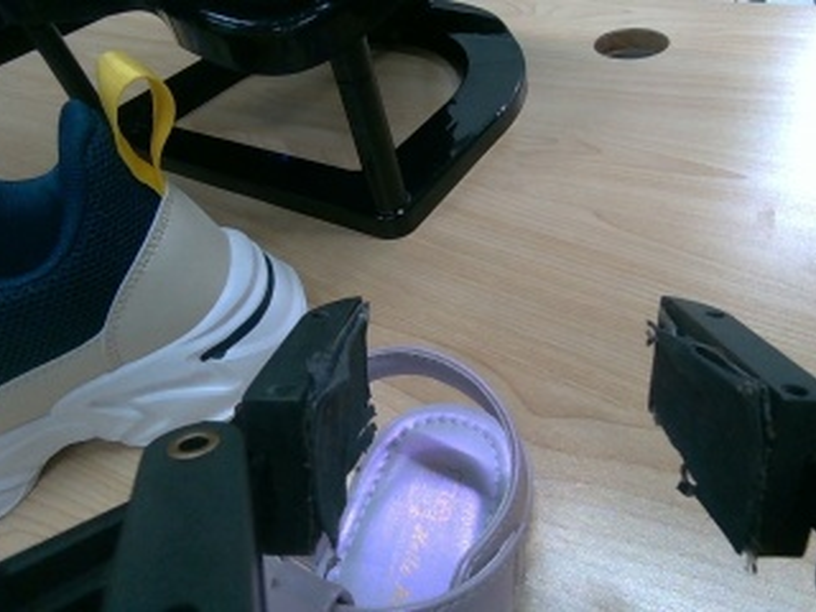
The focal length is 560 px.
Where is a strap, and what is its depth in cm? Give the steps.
Position in the image: (121, 70)
Opposite edges: (121, 53), (165, 183)
Span in the image = sqrt((165 - 121)^2 + (183 - 53)^2) = 137 px
Real span ≈ 4.0 cm
Depth = focal length * real span / span in the image = 560 * 4.0 / 137 = 16.4 cm
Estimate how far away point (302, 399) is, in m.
0.070
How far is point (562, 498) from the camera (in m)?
0.171
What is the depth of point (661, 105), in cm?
31.6
